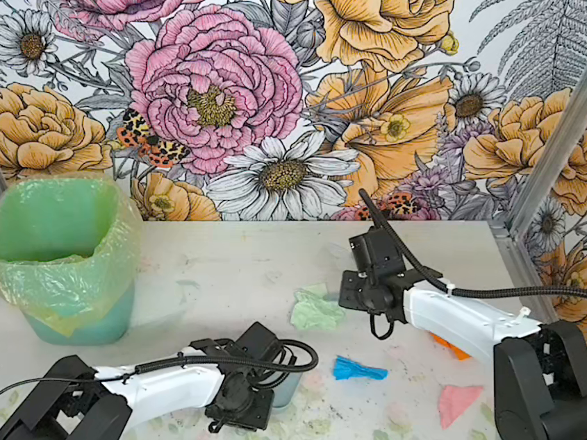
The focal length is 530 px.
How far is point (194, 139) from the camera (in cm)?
108.6
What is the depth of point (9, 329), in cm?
103.1
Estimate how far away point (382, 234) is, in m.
0.78
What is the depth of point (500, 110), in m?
1.05
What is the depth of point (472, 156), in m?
1.14
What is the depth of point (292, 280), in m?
1.11
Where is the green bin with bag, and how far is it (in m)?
(55, 248), 1.060 m
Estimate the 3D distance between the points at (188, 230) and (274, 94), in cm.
38.6
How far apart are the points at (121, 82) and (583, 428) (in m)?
0.90
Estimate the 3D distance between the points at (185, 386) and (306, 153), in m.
0.68
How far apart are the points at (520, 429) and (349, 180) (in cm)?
74.4
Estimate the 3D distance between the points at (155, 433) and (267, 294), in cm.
36.9
